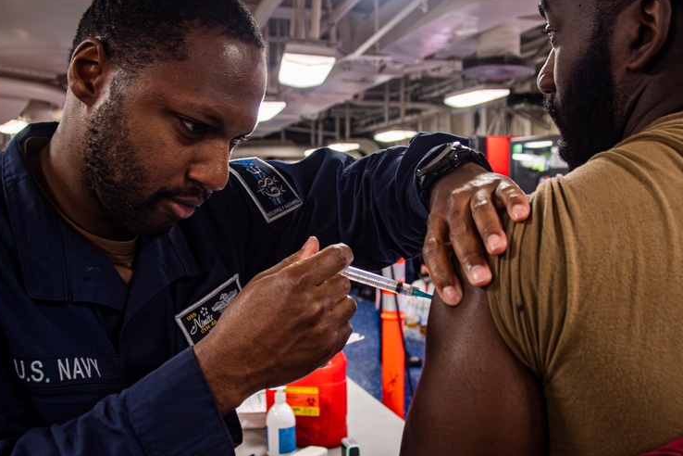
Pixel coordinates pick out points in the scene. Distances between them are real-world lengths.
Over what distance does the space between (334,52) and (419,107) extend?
204 inches

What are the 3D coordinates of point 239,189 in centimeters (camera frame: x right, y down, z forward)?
(-26, -10, 146)

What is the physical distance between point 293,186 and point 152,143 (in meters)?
0.51

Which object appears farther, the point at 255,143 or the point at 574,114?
the point at 255,143

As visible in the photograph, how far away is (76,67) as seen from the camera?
1.13 m

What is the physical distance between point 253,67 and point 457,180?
0.47 metres

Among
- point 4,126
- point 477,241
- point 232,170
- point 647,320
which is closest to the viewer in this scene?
point 647,320

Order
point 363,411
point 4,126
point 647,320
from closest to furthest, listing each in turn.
1. point 647,320
2. point 363,411
3. point 4,126

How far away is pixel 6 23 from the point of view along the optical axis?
12.0ft

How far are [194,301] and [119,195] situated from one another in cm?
27

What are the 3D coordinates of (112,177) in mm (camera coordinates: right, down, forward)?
(-445, -97, 1111)

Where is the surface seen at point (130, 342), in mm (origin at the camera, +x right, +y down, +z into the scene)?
(-410, 222, 1097)

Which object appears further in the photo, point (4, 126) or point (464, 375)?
point (4, 126)

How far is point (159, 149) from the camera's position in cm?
109

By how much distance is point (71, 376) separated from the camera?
977 millimetres

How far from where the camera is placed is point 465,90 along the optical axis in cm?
531

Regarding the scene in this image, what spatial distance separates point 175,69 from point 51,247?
40 cm

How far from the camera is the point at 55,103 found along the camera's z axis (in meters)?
6.49

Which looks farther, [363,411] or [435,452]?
[363,411]

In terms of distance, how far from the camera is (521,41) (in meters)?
5.84

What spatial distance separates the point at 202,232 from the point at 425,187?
0.53m

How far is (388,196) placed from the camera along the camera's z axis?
142 cm

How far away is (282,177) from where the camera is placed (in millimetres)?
1552
